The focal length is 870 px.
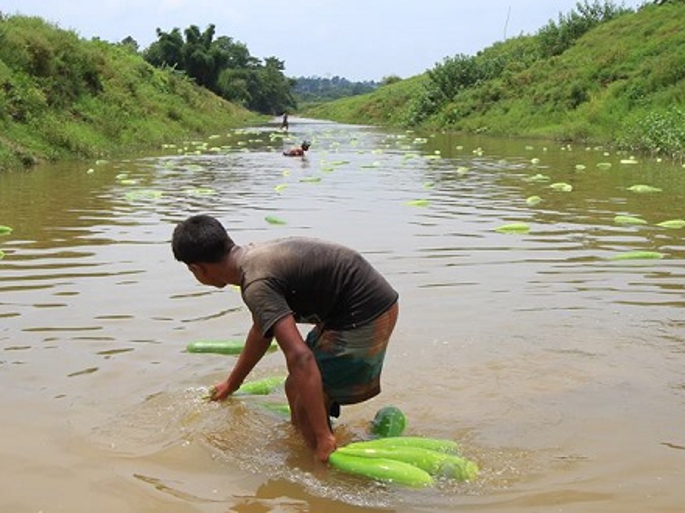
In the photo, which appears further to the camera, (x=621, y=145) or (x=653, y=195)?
(x=621, y=145)

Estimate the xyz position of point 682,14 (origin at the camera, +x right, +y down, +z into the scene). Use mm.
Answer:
(14502, -10336, 37601)

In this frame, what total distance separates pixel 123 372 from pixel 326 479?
6.24 feet

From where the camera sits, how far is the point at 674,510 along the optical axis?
11.6 feet

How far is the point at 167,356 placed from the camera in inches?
220

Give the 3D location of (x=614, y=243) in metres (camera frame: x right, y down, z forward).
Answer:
(3.01, -0.15, 9.73)

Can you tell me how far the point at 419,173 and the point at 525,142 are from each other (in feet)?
49.5

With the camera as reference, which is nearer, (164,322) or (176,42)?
(164,322)

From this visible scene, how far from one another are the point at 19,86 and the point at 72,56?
6.01 m

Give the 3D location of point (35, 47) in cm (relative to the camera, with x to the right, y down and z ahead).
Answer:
(-904, -616, 2508)

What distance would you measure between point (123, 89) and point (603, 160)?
1858 centimetres

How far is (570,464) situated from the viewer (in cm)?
402

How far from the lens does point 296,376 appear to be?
3799 mm

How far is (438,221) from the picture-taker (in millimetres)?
11417

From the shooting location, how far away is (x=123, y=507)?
3500mm

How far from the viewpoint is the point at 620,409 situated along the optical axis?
4.73 metres

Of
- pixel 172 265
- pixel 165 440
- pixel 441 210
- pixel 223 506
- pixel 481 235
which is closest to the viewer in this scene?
pixel 223 506

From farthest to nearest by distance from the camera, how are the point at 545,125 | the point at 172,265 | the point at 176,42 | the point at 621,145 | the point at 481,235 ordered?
1. the point at 176,42
2. the point at 545,125
3. the point at 621,145
4. the point at 481,235
5. the point at 172,265

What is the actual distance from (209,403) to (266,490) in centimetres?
110

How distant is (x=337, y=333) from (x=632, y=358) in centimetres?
246

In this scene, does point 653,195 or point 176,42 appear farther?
point 176,42

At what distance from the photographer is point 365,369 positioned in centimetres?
411

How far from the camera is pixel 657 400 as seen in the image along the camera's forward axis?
4857mm
